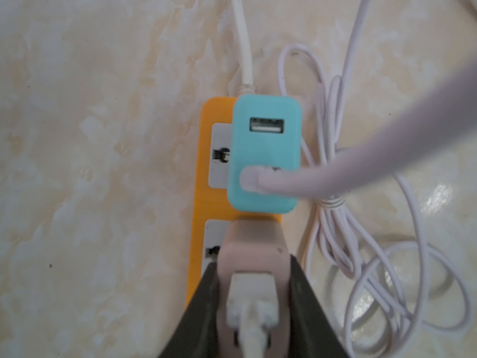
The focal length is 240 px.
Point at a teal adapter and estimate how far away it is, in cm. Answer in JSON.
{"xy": [266, 116], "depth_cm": 8.4}
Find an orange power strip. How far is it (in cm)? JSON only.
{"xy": [214, 210], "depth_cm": 12.4}
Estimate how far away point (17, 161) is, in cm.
16.4
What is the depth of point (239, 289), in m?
0.07
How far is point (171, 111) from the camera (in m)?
0.16
